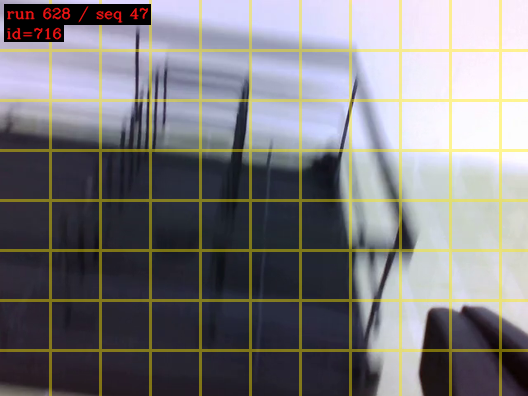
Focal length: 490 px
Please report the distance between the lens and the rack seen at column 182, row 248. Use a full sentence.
In this image, the depth of the rack seen at column 182, row 248 is roughly 45.9 cm.
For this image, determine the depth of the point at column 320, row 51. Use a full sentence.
Seen from the camera, the point at column 320, row 51 lies at a depth of 60.6 cm.
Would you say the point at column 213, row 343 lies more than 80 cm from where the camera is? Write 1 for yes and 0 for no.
0
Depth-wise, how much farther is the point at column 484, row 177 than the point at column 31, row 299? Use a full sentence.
The additional distance from the camera to the point at column 484, row 177, beyond the point at column 31, row 299, is 31.4 cm.
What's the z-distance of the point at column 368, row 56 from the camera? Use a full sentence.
In camera coordinates, the point at column 368, row 56 has a depth of 61.1 cm.
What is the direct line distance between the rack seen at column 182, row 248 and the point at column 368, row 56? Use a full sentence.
Going straight from the rack seen at column 182, row 248 to the point at column 368, row 56 covers 33.9 cm.
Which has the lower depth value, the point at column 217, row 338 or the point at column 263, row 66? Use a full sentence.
Of the two, the point at column 217, row 338 and the point at column 263, row 66, the one nearest the camera is the point at column 217, row 338.
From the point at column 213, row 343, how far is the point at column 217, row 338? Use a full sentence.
The point at column 213, row 343 and the point at column 217, row 338 are 0.6 cm apart.
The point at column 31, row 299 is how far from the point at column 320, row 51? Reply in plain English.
Straight-line distance, the point at column 320, row 51 to the point at column 31, row 299: 42.3 cm.
